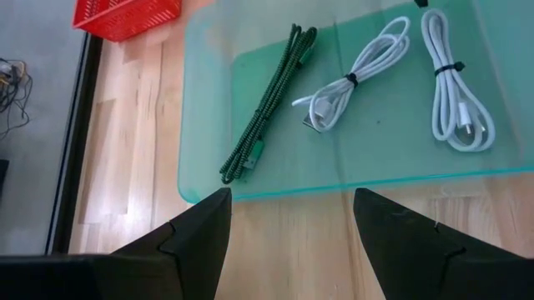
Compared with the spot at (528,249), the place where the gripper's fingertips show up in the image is higher.
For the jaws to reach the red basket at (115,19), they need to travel 22 centimeters to the left, 10 centimeters up and 30 centimeters forward.
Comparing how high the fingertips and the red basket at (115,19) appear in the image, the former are lower.
